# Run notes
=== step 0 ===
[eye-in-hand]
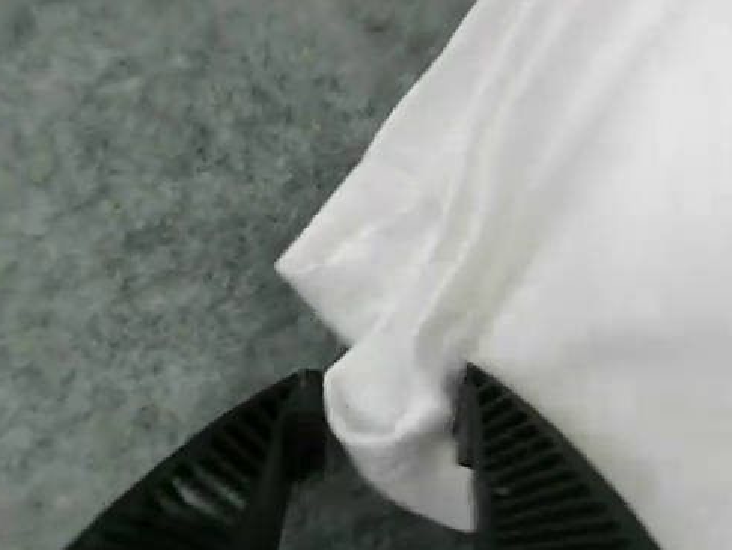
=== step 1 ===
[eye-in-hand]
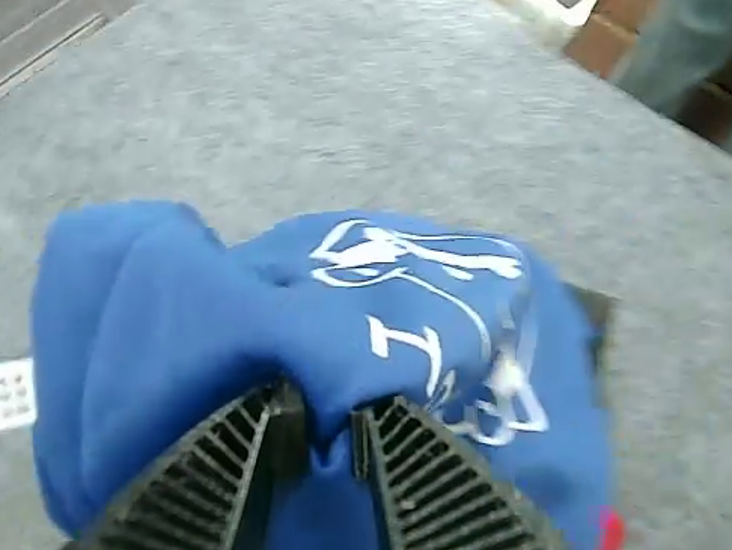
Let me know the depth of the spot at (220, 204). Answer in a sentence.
From the viewpoint of this photo, the spot at (220, 204) is 38.3cm away.

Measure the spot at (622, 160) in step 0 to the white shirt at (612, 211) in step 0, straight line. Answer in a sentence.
Between the spot at (622, 160) in step 0 and the white shirt at (612, 211) in step 0, the distance is 1.0cm.

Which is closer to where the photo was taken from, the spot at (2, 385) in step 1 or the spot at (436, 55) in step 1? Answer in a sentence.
Between the spot at (2, 385) in step 1 and the spot at (436, 55) in step 1, the lens is nearest to the spot at (2, 385) in step 1.

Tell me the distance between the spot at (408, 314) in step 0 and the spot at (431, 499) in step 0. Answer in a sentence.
The distance separating the spot at (408, 314) in step 0 and the spot at (431, 499) in step 0 is roughly 3.4cm.

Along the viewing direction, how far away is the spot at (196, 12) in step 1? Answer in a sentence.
The camera is separated from the spot at (196, 12) in step 1 by 43.9cm.

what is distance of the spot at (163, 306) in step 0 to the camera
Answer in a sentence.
The camera sees the spot at (163, 306) in step 0 at a depth of 12.1cm.

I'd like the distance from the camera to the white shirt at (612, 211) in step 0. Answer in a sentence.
The depth of the white shirt at (612, 211) in step 0 is 12.8cm.

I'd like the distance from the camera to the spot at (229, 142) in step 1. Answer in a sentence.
The spot at (229, 142) in step 1 sits 40.0cm from the camera.

